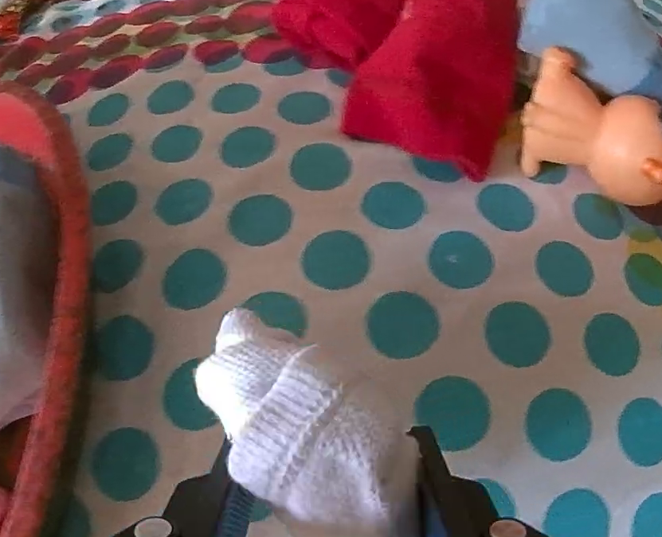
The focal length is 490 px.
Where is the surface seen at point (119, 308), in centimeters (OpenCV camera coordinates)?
(-7.7, 1.3, 16.5)

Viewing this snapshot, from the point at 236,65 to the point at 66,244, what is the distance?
0.146m

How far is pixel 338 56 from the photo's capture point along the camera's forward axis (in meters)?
0.210

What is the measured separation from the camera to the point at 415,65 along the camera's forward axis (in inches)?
6.99

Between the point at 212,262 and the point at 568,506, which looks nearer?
the point at 568,506

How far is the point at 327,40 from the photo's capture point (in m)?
0.206

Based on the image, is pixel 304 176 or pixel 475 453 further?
pixel 304 176

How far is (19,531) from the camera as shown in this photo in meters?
0.090

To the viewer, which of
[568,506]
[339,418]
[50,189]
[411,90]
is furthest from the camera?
[411,90]

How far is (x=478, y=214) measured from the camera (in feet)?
0.597

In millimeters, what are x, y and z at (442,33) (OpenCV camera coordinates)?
(45, -96, 178)

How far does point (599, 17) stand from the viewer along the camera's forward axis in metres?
0.155

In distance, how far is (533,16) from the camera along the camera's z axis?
16.6cm

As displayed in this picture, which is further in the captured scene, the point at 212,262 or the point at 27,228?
the point at 212,262

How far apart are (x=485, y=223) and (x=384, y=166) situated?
4.7 centimetres

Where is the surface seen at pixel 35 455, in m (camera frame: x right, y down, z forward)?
(-0.075, 0.046, 0.100)

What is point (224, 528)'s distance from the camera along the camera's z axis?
0.249 ft

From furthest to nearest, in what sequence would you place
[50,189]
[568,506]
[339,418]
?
1. [50,189]
2. [568,506]
3. [339,418]

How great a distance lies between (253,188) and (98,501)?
12.9cm

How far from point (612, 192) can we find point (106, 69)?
26.6 centimetres

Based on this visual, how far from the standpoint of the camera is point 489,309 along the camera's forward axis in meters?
0.161

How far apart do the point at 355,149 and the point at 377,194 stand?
2.6cm
